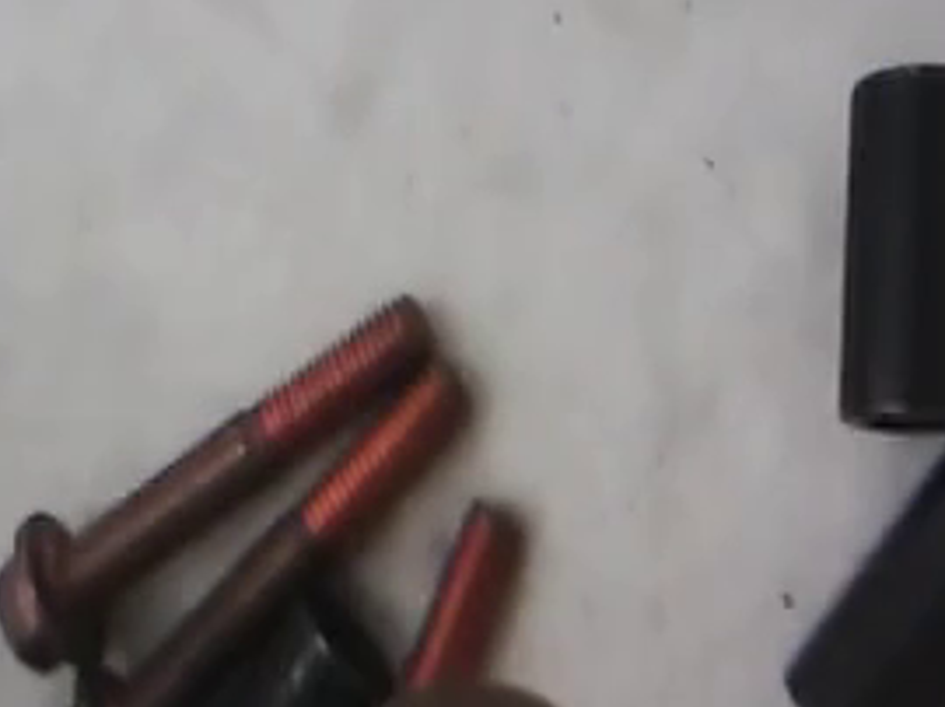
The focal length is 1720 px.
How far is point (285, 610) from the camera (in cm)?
23.2
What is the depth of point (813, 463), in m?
0.220
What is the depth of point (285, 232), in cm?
24.3
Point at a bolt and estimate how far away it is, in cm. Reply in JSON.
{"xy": [61, 579], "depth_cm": 24.0}
